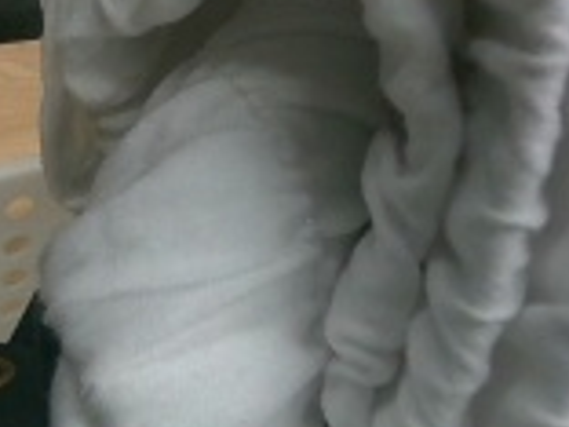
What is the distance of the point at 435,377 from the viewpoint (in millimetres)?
70

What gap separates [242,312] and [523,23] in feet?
0.115

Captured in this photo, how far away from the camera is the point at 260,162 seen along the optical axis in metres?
0.076

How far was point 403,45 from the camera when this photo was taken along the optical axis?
2.57 inches

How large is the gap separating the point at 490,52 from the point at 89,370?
0.045 meters

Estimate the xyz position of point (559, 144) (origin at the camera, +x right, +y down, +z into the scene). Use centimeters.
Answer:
(2.1, -0.5, 6.3)

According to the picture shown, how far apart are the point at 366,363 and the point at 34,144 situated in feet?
0.966

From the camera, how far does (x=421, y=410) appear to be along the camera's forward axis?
0.233 feet

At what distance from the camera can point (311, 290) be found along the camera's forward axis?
3.00 inches

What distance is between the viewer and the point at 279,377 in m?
0.075

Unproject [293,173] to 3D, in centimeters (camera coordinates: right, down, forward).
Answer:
(0.1, -0.4, 7.6)

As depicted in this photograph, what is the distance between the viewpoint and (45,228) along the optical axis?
0.787 feet

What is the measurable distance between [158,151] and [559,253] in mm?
38

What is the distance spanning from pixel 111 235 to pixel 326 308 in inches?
0.87

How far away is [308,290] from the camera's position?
76 mm

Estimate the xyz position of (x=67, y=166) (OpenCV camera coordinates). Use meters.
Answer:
(-0.026, -0.006, 0.094)

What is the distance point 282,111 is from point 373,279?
0.71 inches

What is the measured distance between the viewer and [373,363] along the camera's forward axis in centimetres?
7.4
